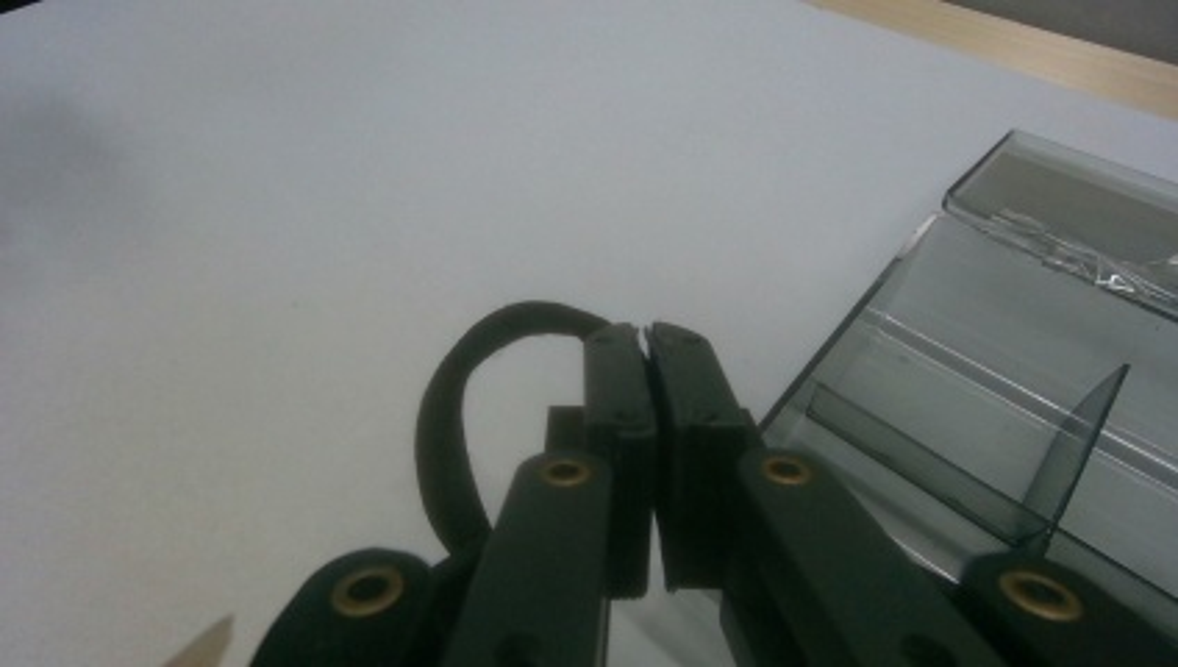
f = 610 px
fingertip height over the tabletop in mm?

About 72 millimetres

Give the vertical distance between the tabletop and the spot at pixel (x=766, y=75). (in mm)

About 0 millimetres

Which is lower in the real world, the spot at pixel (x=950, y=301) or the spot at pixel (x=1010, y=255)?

The spot at pixel (x=950, y=301)

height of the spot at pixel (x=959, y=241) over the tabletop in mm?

About 39 millimetres

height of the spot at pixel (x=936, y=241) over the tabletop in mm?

About 36 millimetres

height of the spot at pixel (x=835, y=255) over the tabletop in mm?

About 0 millimetres

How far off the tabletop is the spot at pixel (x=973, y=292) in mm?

About 25 millimetres

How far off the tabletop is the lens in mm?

About 166 millimetres

